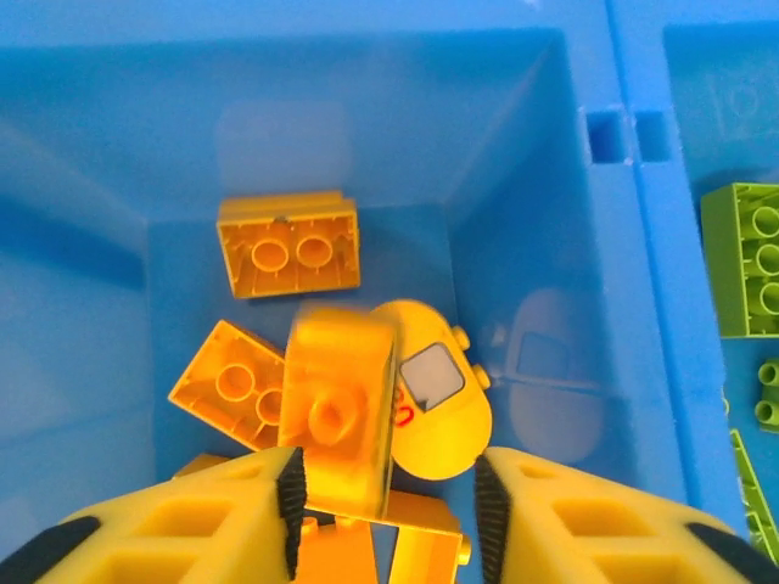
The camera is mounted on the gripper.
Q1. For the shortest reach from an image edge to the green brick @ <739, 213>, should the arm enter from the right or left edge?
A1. right

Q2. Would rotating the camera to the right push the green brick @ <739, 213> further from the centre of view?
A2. no

